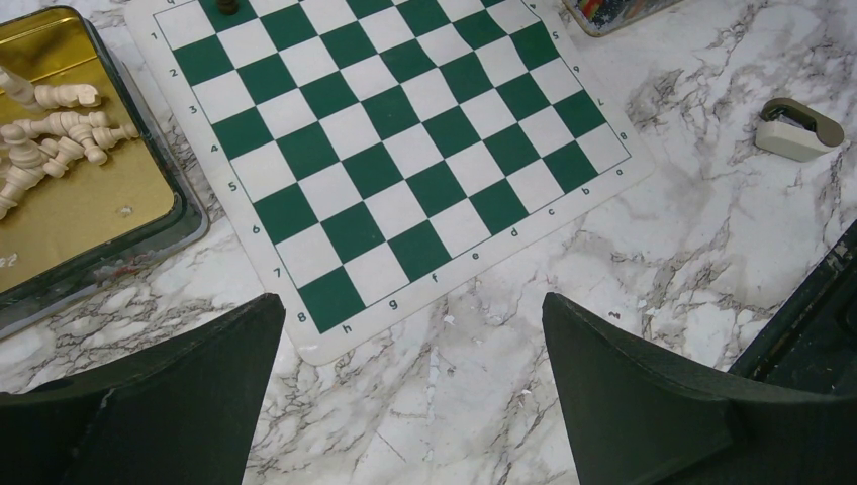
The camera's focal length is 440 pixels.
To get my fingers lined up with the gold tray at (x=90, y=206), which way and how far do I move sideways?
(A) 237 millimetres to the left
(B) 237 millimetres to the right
(A) 237 millimetres to the left
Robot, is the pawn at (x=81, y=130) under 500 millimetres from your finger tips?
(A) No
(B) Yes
(B) Yes
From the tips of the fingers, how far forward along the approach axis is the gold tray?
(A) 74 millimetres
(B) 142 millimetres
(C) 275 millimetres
(B) 142 millimetres
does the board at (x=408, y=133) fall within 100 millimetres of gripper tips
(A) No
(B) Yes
(A) No
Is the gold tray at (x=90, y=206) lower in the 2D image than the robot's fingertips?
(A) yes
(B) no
(B) no
